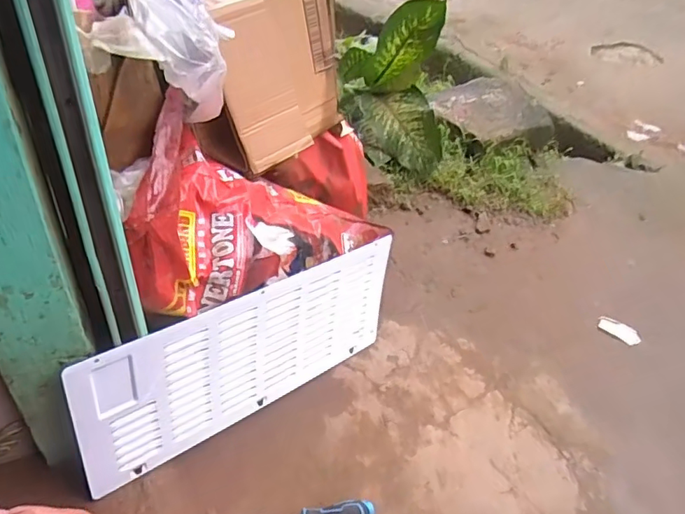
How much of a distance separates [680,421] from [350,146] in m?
0.91

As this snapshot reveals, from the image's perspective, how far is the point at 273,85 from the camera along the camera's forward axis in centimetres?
97.4

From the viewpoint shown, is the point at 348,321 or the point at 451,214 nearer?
the point at 348,321

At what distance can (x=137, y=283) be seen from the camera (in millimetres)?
679

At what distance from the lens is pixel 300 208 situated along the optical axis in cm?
99.1

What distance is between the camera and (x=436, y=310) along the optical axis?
1239mm

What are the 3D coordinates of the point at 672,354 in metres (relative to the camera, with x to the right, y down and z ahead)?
(0.722, 0.216, 1.208)

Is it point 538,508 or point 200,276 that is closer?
point 200,276

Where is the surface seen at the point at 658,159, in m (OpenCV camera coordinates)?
(1.226, -0.380, 2.155)

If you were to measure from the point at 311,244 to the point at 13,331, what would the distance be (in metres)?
0.49

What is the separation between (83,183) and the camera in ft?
1.69

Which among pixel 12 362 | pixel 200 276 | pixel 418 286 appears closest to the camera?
pixel 12 362

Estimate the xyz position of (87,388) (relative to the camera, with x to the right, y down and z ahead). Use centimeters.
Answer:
(-33.0, 17.0, 64.0)

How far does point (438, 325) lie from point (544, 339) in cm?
22.9

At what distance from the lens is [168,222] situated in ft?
2.22

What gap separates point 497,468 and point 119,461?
631mm

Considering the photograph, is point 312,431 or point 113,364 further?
point 312,431

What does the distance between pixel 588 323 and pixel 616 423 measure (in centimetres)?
27.3

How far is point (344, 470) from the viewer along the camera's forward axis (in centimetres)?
87.1

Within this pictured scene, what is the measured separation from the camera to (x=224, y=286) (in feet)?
2.60

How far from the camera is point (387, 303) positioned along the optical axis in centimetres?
121.2

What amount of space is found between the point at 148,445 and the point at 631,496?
2.708 feet

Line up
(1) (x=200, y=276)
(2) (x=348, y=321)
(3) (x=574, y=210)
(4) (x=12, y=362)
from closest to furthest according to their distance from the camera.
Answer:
(4) (x=12, y=362) < (1) (x=200, y=276) < (2) (x=348, y=321) < (3) (x=574, y=210)
